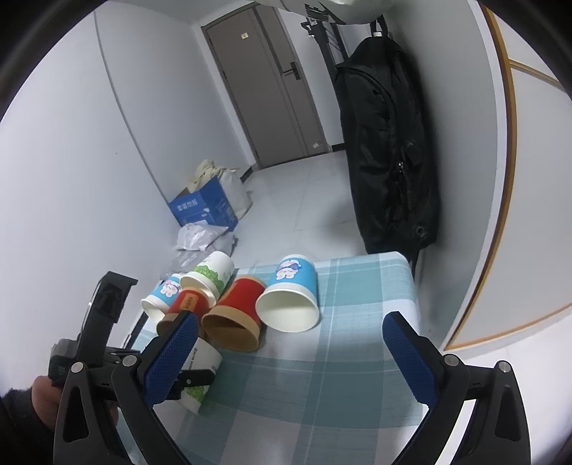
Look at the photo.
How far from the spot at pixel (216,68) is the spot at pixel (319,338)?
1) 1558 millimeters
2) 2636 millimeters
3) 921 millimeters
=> 2
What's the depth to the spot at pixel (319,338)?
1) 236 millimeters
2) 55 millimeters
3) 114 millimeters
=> 1
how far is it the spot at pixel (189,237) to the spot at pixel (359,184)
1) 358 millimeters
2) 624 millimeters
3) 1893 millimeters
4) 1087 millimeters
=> 4
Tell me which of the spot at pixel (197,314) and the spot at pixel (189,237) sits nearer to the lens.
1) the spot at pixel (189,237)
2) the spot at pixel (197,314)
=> 2
